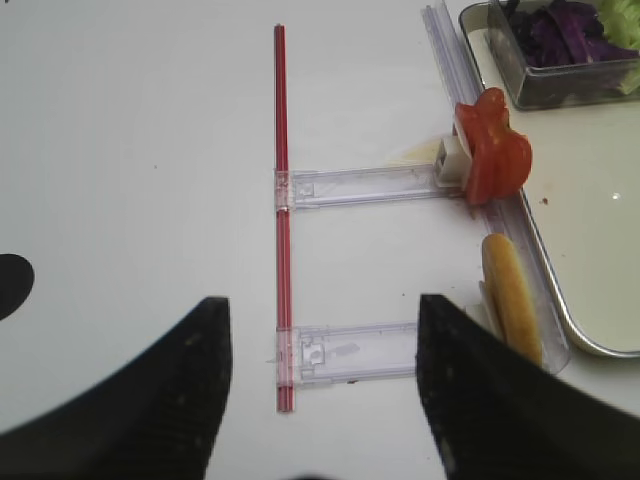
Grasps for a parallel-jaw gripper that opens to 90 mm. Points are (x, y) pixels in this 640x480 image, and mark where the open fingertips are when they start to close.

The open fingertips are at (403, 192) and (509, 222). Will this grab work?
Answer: No

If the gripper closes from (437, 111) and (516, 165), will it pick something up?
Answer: No

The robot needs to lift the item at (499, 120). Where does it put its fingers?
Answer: [[438, 126], [536, 174]]

